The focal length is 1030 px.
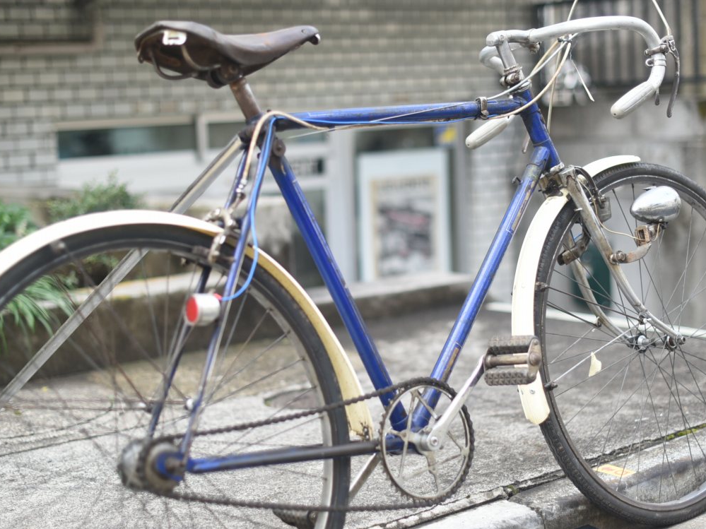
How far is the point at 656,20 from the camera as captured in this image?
9.46 m

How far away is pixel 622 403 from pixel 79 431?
2.19 metres

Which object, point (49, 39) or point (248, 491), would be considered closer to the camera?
point (248, 491)

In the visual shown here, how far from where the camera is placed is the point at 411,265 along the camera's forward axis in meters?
10.4

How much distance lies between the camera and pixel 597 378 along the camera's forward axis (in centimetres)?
476

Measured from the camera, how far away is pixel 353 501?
325cm

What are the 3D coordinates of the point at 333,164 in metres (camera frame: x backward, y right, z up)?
(-9.92, -0.18, 0.97)

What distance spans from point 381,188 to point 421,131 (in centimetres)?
77

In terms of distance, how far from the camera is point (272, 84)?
9.06 m

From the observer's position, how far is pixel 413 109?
287 cm

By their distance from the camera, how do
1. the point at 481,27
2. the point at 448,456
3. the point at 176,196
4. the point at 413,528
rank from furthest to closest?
the point at 481,27 → the point at 176,196 → the point at 448,456 → the point at 413,528

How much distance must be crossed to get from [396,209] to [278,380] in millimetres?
5599

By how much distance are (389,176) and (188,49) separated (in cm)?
793

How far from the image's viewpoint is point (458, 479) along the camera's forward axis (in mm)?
2801

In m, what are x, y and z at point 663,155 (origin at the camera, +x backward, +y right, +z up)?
(-8.77, 2.65, 0.93)

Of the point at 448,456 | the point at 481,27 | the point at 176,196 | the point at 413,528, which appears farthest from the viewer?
the point at 481,27

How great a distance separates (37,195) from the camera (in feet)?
20.7

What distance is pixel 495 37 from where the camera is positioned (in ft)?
10.1

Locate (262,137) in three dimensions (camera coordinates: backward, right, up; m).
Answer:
(-2.57, -0.23, 0.32)

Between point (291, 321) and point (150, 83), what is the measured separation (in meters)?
6.31

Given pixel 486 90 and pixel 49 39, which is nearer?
pixel 49 39

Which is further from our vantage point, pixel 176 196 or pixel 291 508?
pixel 176 196

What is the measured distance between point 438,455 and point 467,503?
0.43m
